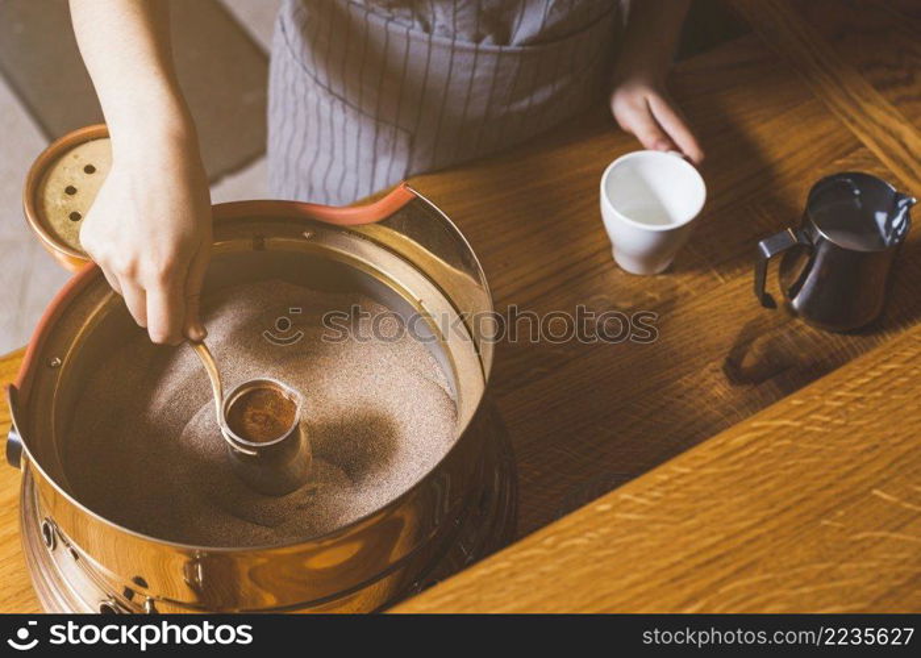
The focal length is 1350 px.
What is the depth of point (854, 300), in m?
0.985
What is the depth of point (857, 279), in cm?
96.6
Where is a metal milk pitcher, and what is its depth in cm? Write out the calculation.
Pixel: (838, 252)
Endpoints: (796, 313), (886, 182)
Size in the image = √((886 - 796)² + (313 - 182)²) = 159 px
True size ≈ 11.8 cm
Distance from the camera = focal length × true size / size in the image = 1350 × 11.8 / 159 = 100.2 cm
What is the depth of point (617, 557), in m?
0.746
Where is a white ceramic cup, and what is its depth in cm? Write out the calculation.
Pixel: (650, 208)
Endpoints: (636, 273), (662, 151)
Size in the image = √((662 - 636)² + (273 - 151)²) = 125 px
True size ≈ 9.7 cm
Distance from the camera = focal length × true size / size in the image = 1350 × 9.7 / 125 = 104.8 cm
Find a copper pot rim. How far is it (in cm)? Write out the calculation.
Pixel: (241, 209)
Endpoints: (24, 442), (482, 273)
Size in the image = √((482 - 24)² + (442 - 273)²) = 488 px
True size ≈ 31.4 cm
Distance from the camera = focal length × true size / size in the image = 1350 × 31.4 / 488 = 86.9 cm
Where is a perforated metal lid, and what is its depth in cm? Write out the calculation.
Pixel: (66, 190)
Endpoints: (50, 252), (84, 128)
Size in the image = √((84 - 50)² + (252 - 128)²) = 129 px
True size ≈ 9.0 cm
Distance from the camera = focal length × true size / size in the image = 1350 × 9.0 / 129 = 94.2 cm
